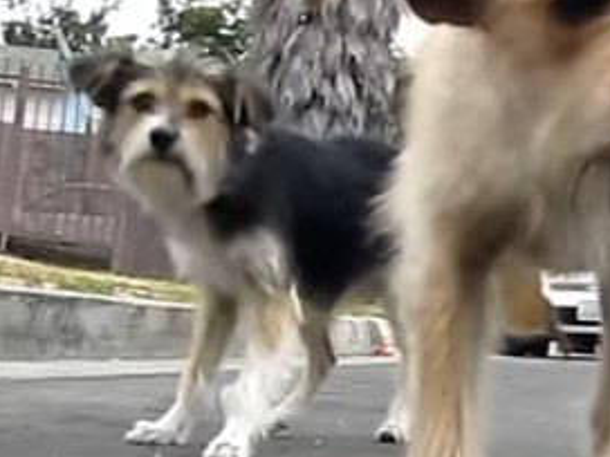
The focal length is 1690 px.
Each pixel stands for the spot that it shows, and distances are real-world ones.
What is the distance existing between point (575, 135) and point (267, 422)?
4.64m

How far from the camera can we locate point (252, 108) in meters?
8.33

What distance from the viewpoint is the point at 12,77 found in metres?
26.5

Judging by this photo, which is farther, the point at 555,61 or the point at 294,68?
the point at 294,68

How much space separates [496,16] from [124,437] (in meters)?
4.61

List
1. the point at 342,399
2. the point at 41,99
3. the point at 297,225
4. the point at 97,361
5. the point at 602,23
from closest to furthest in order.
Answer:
the point at 602,23 < the point at 297,225 < the point at 342,399 < the point at 97,361 < the point at 41,99

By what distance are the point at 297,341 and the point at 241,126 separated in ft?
3.89

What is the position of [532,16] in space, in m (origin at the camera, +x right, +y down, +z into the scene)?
(0.41, -0.38, 3.05)

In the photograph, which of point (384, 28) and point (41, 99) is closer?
point (41, 99)

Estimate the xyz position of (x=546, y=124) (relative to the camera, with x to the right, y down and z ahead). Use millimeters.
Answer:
(436, -189, 3035)

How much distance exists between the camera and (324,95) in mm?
32489

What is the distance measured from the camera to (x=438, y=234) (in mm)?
3739

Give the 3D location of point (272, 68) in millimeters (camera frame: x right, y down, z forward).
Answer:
(-620, -3107, 32943)

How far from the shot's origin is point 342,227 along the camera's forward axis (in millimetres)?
8275

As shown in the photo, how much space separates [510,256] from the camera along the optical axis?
376cm

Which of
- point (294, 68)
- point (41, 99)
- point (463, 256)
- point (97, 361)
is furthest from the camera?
point (294, 68)

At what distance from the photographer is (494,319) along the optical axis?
3925 millimetres

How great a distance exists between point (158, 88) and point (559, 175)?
550 cm

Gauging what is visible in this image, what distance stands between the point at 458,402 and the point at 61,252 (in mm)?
22243

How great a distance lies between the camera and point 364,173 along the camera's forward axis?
28.5 feet

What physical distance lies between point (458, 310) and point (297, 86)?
95.1 ft

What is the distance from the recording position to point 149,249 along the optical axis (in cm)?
2471

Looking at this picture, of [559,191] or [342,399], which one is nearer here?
[559,191]
